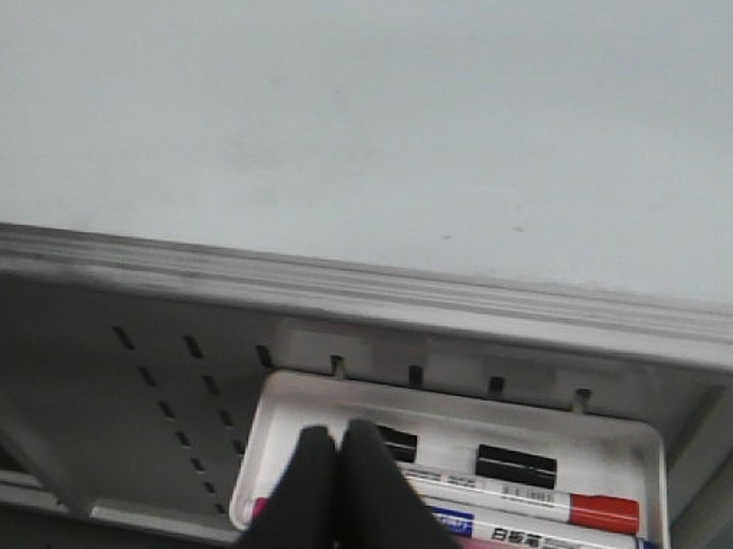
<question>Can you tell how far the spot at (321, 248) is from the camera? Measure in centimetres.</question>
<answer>Approximately 23.9 centimetres</answer>
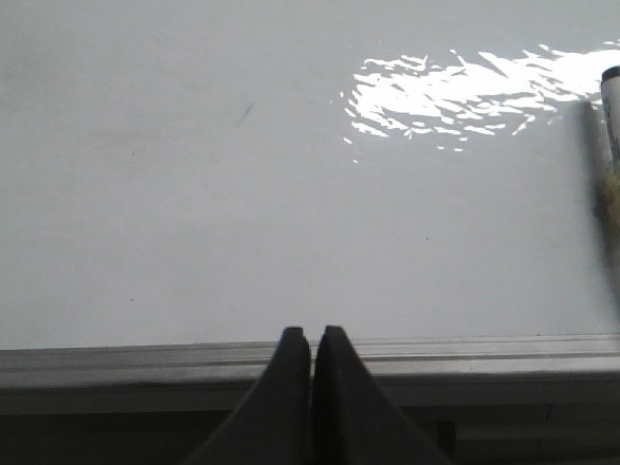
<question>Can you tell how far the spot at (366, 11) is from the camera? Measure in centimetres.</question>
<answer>Approximately 30.0 centimetres</answer>
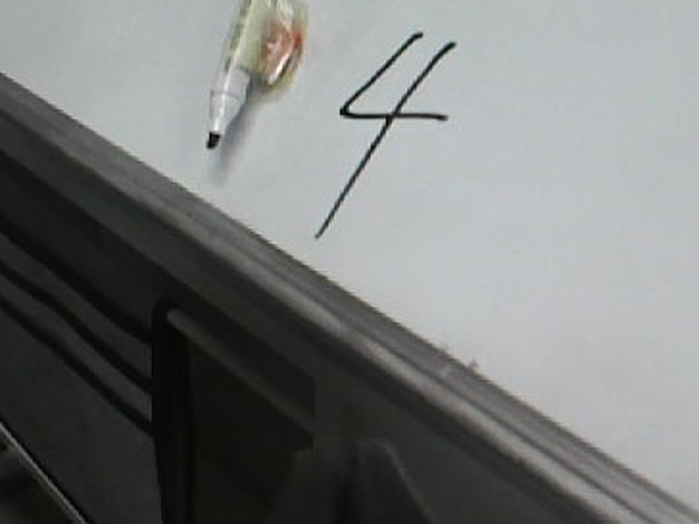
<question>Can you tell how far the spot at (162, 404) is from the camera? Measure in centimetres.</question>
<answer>Approximately 61.2 centimetres</answer>
